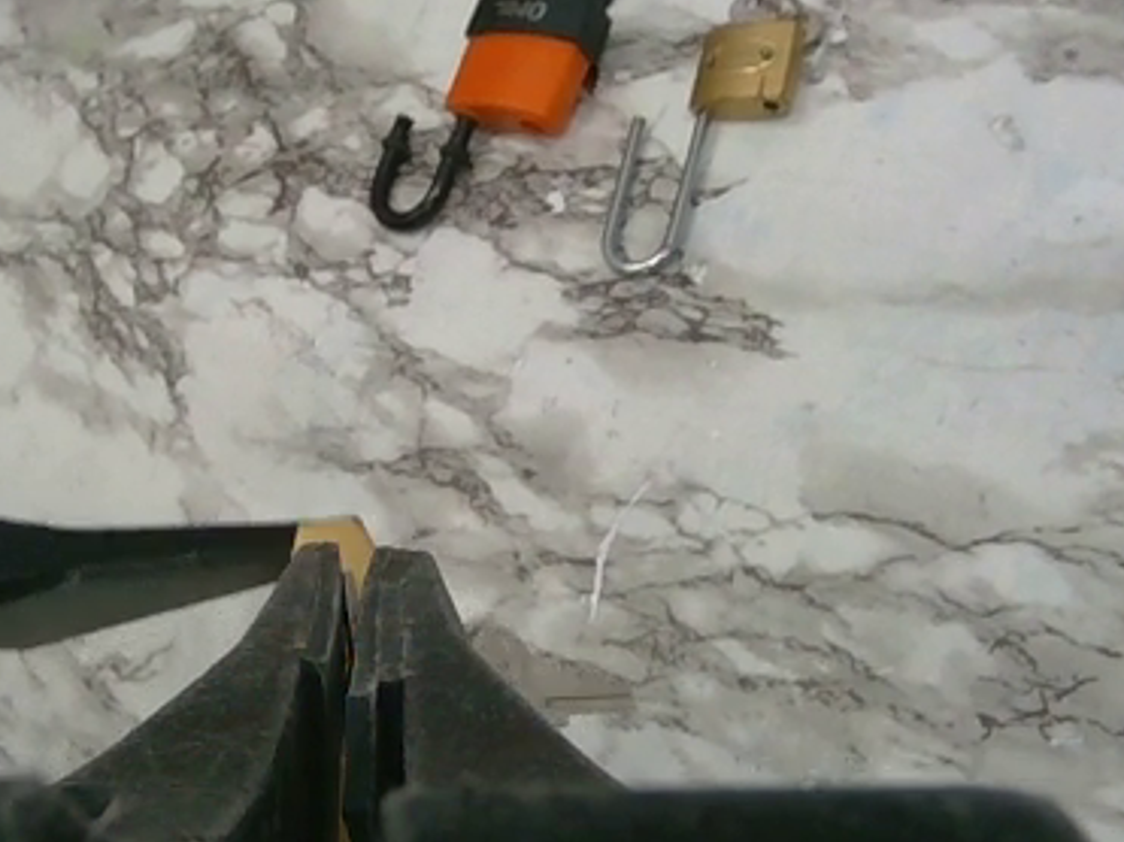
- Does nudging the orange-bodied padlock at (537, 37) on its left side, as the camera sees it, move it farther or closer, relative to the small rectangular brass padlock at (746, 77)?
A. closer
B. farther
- A. closer
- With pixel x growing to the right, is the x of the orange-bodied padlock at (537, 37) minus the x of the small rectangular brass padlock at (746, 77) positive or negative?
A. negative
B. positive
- A. negative
